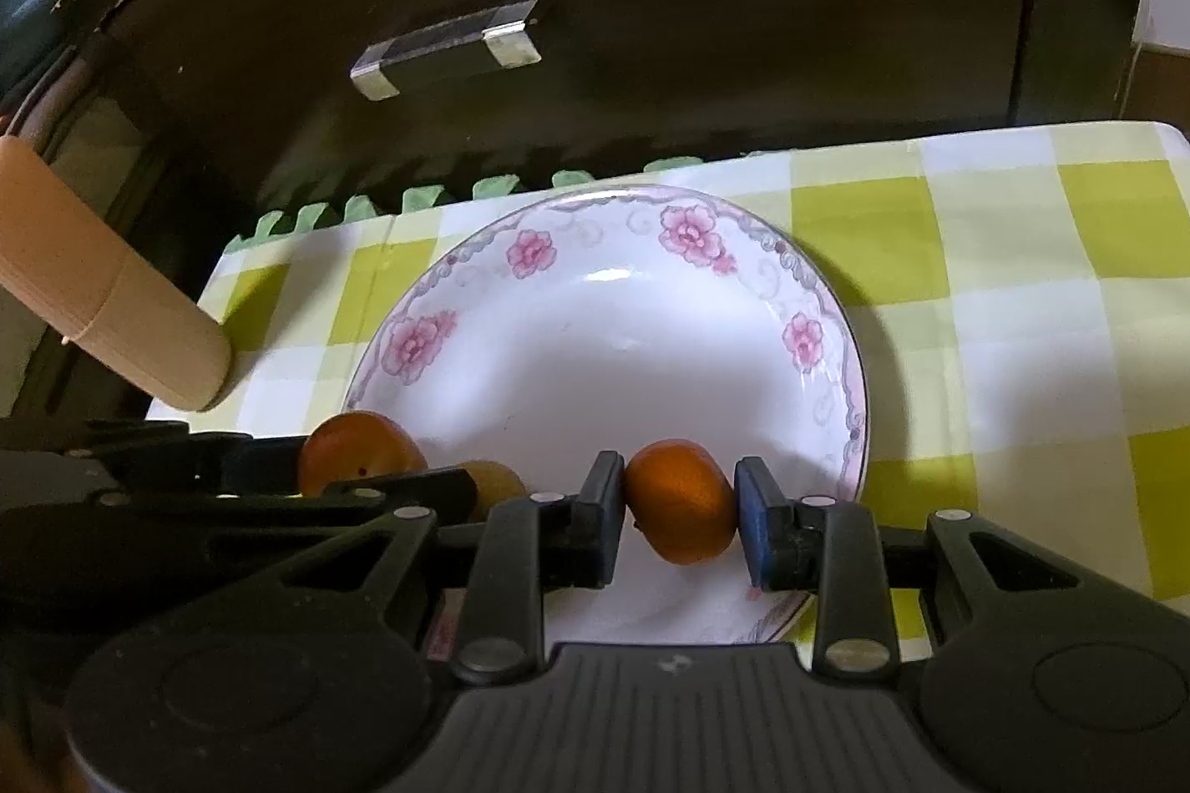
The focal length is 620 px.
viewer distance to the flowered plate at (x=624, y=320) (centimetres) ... 22.5
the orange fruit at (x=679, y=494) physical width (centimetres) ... 2.1
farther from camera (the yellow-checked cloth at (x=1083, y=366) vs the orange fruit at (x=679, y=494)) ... yellow-checked cloth
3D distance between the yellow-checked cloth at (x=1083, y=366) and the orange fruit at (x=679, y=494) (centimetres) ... 14.5
